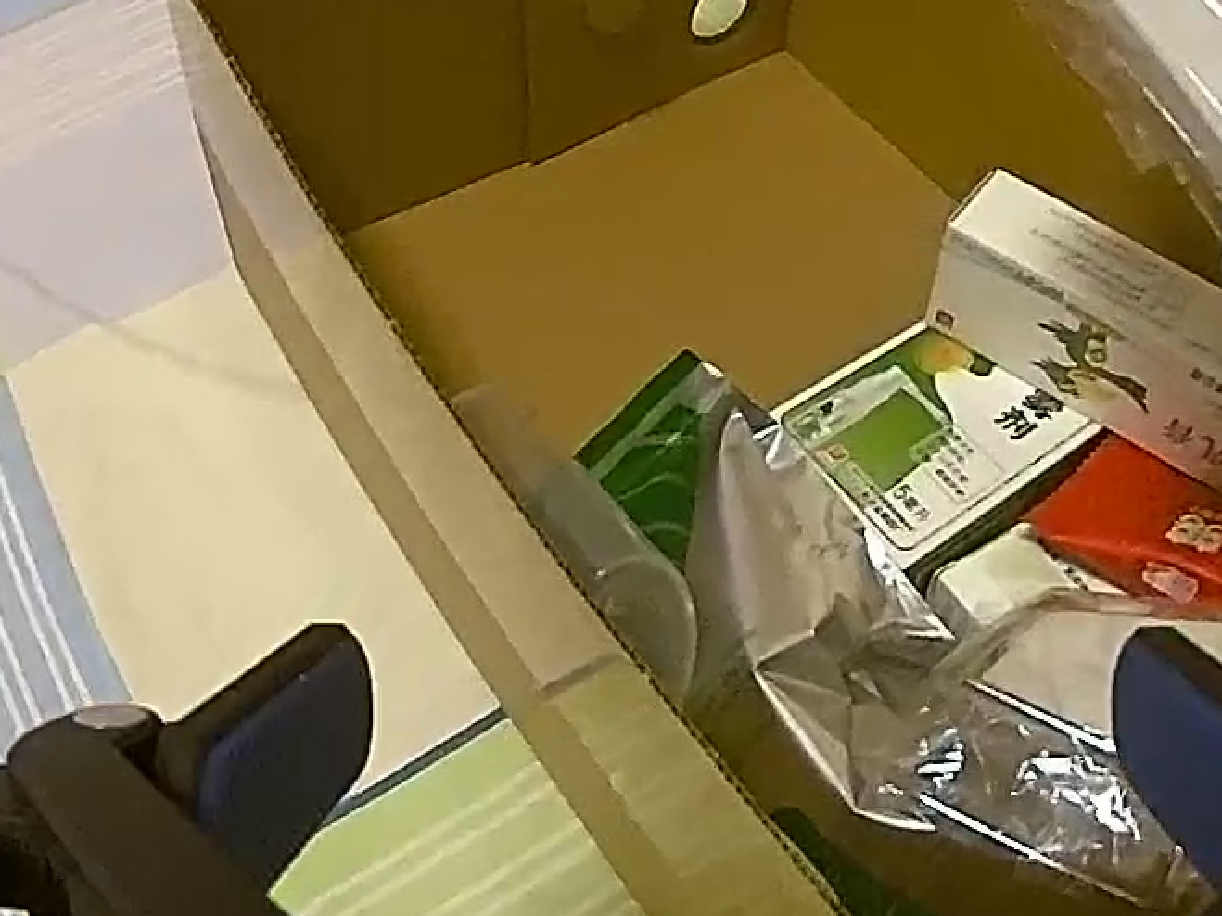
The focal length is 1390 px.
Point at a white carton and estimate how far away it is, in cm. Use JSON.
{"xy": [1130, 338], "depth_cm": 32.7}
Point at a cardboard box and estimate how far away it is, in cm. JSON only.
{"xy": [481, 152], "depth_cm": 42.5}
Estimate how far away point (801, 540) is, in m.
0.288
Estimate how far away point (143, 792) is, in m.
0.083
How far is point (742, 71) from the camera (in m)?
0.478
